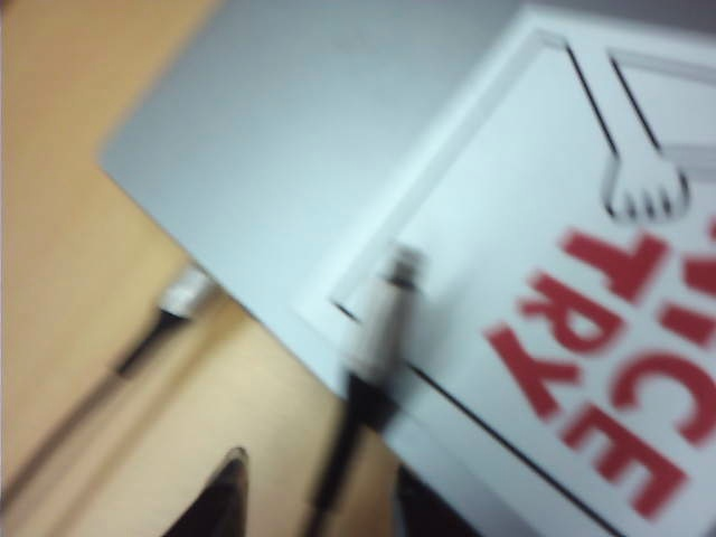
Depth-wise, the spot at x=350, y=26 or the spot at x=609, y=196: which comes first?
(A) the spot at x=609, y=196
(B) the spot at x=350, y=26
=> (A) the spot at x=609, y=196
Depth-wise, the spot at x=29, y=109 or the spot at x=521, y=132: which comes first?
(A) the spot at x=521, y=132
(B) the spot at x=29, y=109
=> (A) the spot at x=521, y=132
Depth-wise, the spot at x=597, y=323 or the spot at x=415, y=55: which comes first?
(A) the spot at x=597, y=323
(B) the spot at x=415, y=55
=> (A) the spot at x=597, y=323
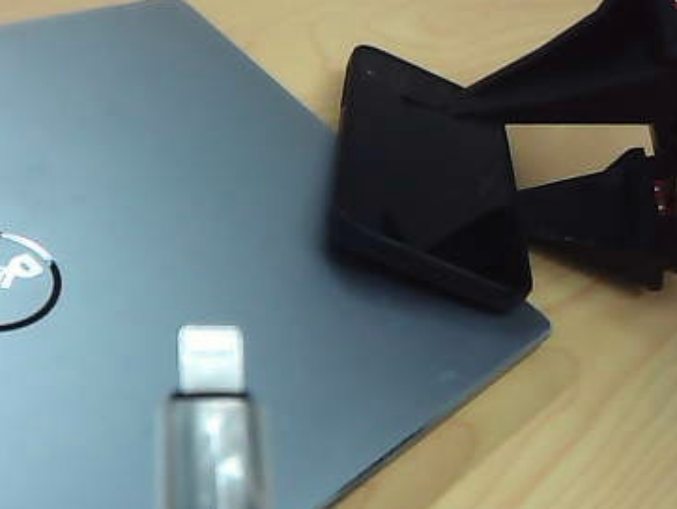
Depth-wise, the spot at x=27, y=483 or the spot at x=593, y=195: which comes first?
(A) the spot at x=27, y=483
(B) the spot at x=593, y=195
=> (A) the spot at x=27, y=483
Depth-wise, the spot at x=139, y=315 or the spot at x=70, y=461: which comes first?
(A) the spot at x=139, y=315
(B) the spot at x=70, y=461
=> (B) the spot at x=70, y=461
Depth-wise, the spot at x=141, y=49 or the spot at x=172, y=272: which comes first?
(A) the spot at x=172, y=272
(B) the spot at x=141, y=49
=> (A) the spot at x=172, y=272
